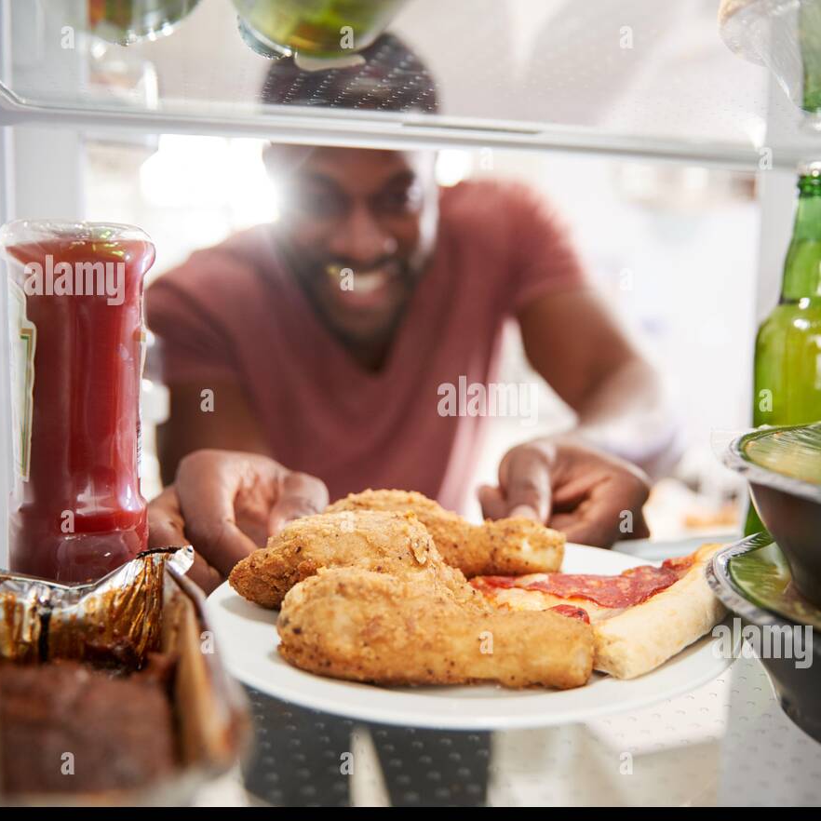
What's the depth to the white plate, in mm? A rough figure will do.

Around 576 mm.

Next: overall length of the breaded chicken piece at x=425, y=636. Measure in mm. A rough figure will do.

Around 135 mm.

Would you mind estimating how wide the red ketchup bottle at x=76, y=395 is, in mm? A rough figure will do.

Around 59 mm.

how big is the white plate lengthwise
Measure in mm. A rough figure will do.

Around 212 mm.

